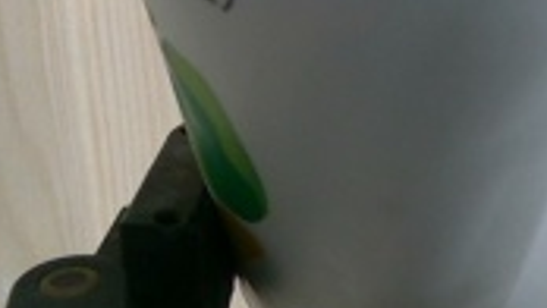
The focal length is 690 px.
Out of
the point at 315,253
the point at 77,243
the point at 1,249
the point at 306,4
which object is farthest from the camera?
the point at 77,243

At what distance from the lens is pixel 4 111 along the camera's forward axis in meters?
0.212

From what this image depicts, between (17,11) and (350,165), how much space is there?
0.183m

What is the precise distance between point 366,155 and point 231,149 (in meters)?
0.016

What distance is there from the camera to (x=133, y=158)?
0.275m

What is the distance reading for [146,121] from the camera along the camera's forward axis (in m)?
0.282

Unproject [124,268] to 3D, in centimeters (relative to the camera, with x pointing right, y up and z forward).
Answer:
(-1.6, -1.2, 7.5)

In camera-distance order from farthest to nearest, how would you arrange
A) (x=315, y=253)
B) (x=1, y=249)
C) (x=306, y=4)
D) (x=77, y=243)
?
(x=77, y=243) → (x=1, y=249) → (x=315, y=253) → (x=306, y=4)

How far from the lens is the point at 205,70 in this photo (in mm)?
64

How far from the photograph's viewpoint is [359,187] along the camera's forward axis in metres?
0.063

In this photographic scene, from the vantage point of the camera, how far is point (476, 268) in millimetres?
66

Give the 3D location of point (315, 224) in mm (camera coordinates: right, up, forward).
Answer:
(4, -7, 70)

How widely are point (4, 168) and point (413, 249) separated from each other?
175 millimetres

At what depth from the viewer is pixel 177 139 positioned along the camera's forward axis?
96mm

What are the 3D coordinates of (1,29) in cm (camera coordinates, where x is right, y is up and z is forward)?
(-8.2, 3.8, 21.0)

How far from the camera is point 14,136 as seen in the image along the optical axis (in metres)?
0.216

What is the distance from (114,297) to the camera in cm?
7.0

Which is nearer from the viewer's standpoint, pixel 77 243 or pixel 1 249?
pixel 1 249

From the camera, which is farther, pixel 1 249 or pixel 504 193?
pixel 1 249

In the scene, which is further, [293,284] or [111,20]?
[111,20]

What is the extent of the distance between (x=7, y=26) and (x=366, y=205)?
0.179 metres

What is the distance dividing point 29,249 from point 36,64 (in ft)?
0.195
